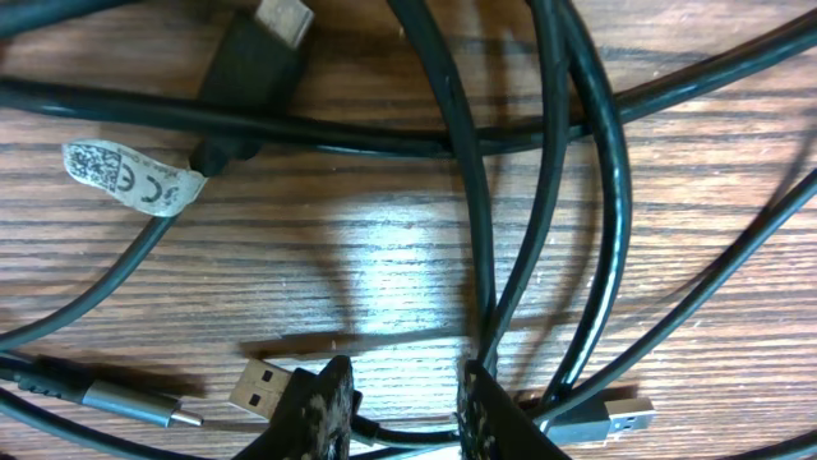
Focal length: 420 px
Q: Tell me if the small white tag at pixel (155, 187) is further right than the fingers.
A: no
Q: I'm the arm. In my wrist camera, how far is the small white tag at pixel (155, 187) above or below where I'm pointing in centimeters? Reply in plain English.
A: Just 4.8 cm up.
